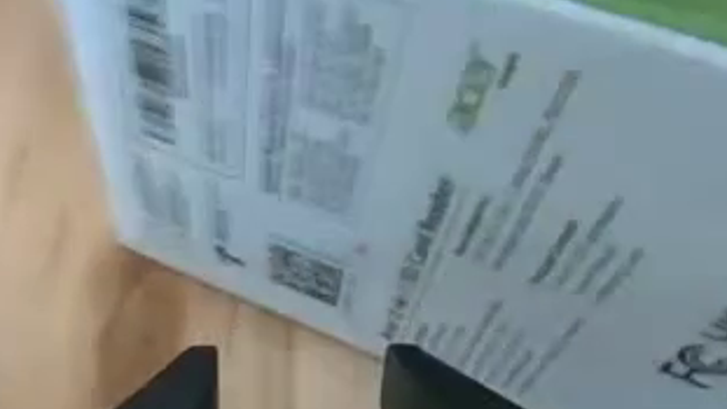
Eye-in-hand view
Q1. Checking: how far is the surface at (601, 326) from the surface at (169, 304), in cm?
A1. 8.2

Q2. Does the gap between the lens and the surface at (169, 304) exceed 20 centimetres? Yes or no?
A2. no

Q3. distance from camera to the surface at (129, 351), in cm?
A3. 14.2

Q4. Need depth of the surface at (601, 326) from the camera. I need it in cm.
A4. 10.2

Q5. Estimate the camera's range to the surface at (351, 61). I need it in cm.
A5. 8.2

